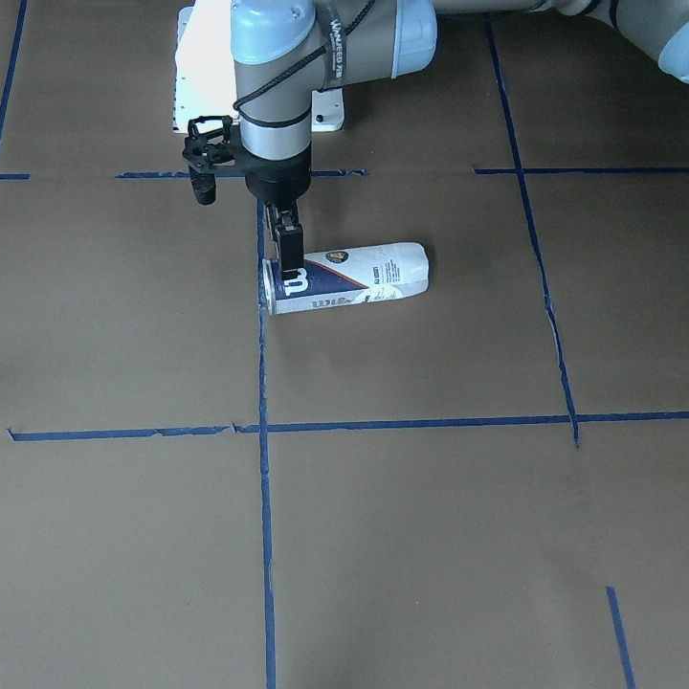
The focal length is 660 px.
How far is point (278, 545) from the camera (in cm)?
77.7
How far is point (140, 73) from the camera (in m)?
1.068
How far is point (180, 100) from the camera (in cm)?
102.8
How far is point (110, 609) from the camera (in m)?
0.743
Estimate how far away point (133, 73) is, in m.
1.065
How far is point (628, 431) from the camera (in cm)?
85.2
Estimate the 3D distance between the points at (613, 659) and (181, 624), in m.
0.484
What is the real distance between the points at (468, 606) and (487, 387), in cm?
27.5
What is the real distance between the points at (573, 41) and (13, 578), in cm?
118.2
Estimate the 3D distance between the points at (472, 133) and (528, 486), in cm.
56.4
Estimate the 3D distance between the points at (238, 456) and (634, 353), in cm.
55.1
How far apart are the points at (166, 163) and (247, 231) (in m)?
0.174
